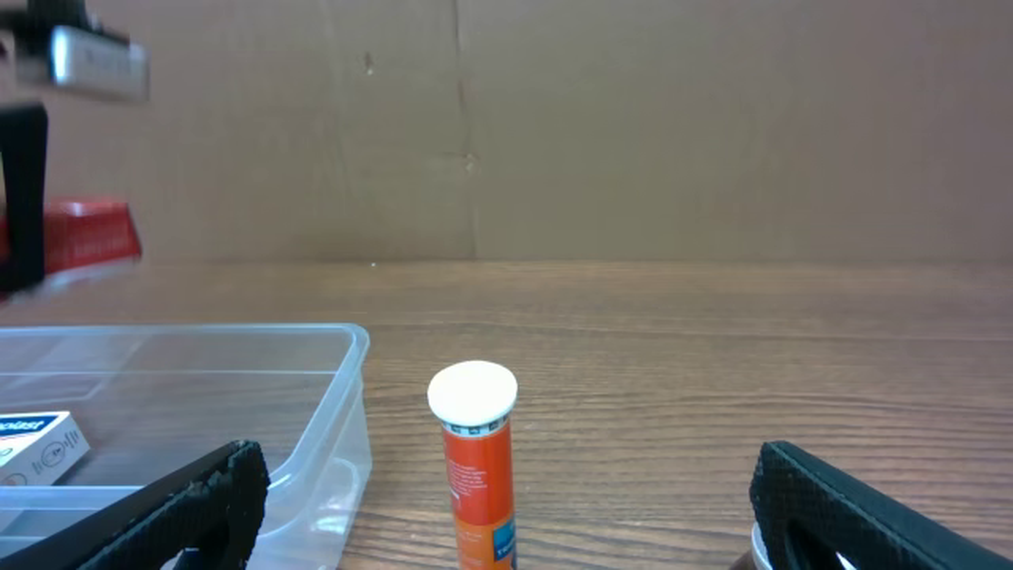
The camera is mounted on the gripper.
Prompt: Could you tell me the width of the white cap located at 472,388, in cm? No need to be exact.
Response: 3 cm.

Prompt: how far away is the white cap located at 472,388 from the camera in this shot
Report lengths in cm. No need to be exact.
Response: 20 cm.

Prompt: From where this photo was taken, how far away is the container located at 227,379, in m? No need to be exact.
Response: 0.34 m.

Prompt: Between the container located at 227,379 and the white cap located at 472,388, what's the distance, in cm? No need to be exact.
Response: 22 cm.

